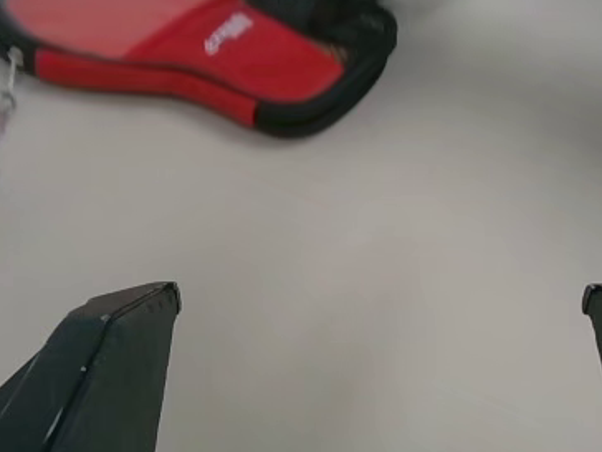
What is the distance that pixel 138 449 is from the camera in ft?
0.264

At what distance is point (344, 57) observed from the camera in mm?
369

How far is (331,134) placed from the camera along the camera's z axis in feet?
1.129

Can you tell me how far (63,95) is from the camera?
38.0 centimetres

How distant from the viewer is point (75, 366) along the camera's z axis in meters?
0.069

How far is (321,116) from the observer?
1.135 feet

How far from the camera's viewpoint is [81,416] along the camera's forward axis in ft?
0.212

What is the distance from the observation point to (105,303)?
8.9 cm

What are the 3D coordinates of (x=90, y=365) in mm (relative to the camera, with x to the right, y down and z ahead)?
(-22, 15, 69)

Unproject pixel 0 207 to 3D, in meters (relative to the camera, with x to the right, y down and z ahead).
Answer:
(-0.147, -0.009, 0.325)

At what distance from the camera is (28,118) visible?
369mm

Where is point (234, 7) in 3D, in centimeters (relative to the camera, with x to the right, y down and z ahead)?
(-4.1, -13.4, 40.6)

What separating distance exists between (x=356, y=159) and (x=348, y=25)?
9.8 centimetres
